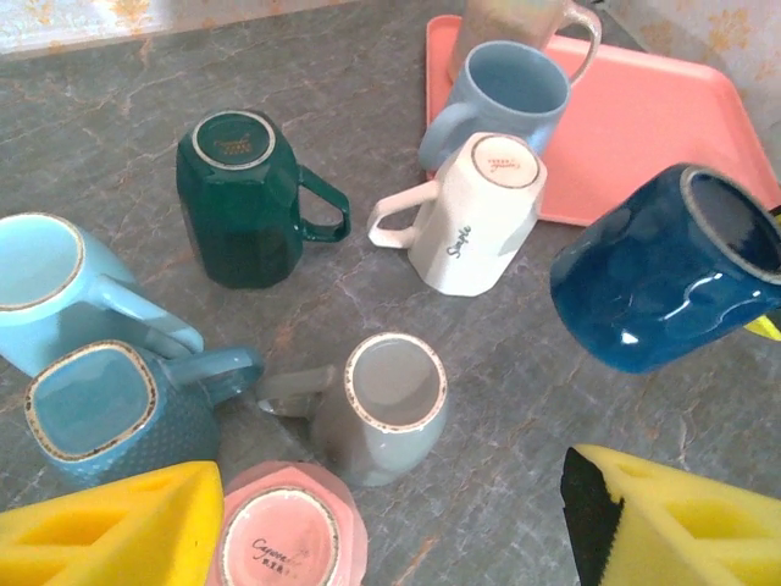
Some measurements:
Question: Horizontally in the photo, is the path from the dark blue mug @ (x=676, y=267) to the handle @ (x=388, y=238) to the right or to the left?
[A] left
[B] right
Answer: A

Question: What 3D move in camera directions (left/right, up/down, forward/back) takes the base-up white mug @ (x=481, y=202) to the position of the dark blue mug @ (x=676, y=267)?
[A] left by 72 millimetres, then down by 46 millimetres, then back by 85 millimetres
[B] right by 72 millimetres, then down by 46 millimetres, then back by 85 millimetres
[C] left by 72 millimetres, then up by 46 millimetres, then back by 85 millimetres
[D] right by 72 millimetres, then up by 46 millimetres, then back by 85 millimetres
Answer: B

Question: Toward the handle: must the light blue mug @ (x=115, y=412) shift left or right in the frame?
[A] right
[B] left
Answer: A

